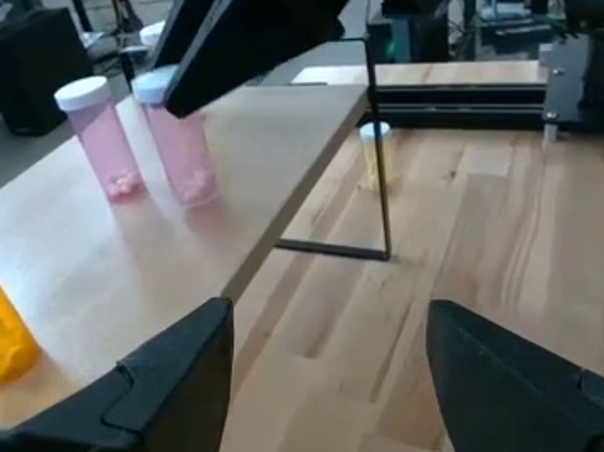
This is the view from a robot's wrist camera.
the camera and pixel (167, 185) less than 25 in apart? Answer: Yes.
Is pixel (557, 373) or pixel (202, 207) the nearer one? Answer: Pixel (557, 373).
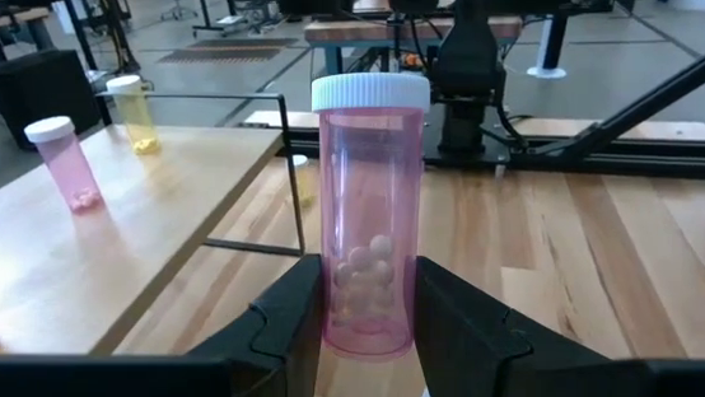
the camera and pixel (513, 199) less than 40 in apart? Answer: Yes.
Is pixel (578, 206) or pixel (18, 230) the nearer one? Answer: Pixel (18, 230).
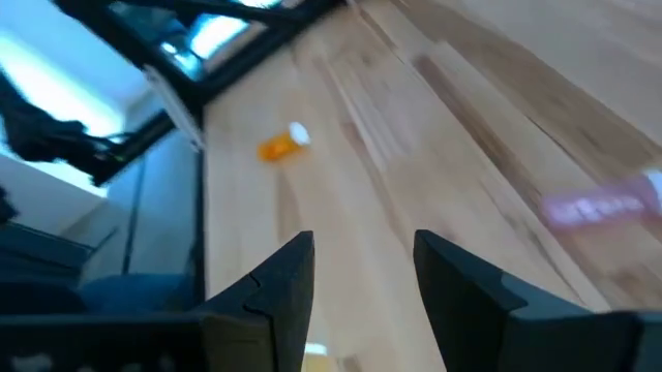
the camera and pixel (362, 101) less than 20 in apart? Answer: Yes.
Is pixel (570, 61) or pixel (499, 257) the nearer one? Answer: Pixel (499, 257).
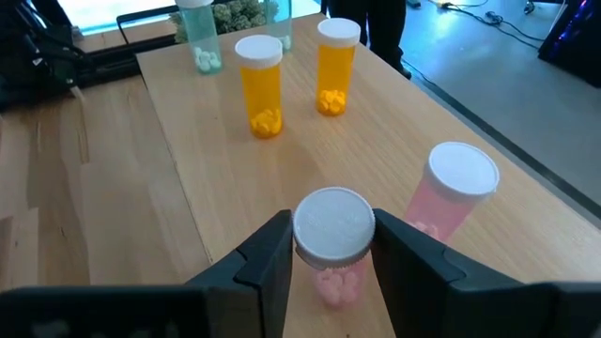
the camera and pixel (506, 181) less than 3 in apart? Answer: No.
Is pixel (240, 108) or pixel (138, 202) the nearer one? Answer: Pixel (240, 108).
